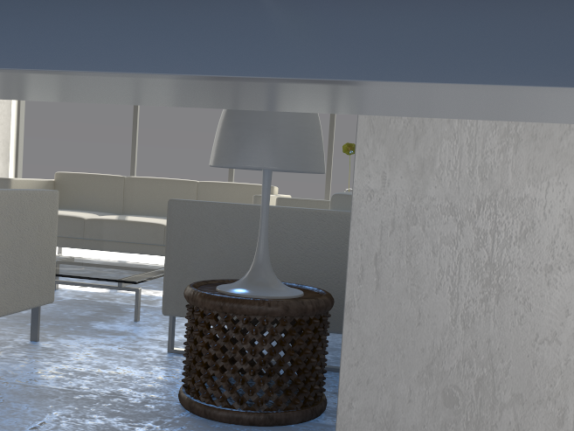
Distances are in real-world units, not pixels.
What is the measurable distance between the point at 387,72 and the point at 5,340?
296cm

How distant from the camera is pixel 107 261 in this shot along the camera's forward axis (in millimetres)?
4190

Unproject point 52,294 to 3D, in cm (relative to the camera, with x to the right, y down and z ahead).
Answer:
(-91, 30, 298)

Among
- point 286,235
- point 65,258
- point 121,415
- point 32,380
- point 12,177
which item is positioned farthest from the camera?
point 12,177

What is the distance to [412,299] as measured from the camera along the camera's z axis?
5.28ft

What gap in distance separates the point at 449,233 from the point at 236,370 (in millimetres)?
825

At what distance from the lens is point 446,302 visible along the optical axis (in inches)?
62.8

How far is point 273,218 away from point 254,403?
83 centimetres

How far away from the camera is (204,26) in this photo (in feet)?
1.02

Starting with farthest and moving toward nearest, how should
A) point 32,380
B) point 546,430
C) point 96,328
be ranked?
1. point 96,328
2. point 32,380
3. point 546,430

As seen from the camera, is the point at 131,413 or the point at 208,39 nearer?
the point at 208,39

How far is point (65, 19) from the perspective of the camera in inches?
12.8

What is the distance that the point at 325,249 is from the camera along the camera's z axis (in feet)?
9.06

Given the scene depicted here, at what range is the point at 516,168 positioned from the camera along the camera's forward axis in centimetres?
156

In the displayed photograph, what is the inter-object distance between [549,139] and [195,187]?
4.22 meters

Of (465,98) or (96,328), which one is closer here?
(465,98)

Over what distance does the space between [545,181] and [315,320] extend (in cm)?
87

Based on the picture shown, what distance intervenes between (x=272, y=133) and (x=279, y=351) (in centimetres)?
60

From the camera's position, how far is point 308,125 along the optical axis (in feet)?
7.26

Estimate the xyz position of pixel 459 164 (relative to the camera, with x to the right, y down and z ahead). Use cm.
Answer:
(35, -10, 158)

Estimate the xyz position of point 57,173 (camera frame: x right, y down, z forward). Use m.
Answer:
(-1.73, -0.32, 5.82)

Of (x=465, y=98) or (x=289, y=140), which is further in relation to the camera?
(x=289, y=140)

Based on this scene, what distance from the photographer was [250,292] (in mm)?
2228
